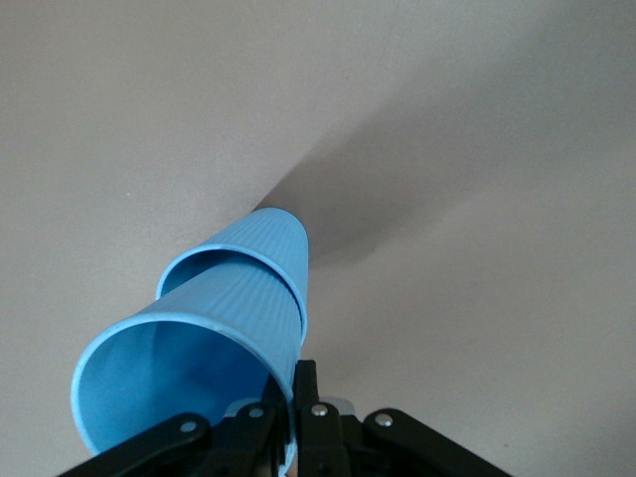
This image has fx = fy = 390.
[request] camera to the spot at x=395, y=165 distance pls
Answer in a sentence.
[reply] Measured from the camera, the spot at x=395, y=165 is 27.4 centimetres away.
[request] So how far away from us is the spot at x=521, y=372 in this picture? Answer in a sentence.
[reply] In this image, the depth of the spot at x=521, y=372 is roughly 32.3 centimetres.
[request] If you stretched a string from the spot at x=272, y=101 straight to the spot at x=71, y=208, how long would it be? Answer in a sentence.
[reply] The vector from the spot at x=272, y=101 to the spot at x=71, y=208 has a length of 19.5 centimetres.
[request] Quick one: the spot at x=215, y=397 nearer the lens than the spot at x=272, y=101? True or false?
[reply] true
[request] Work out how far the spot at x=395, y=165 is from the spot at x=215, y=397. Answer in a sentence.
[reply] The distance from the spot at x=395, y=165 to the spot at x=215, y=397 is 18.8 centimetres.
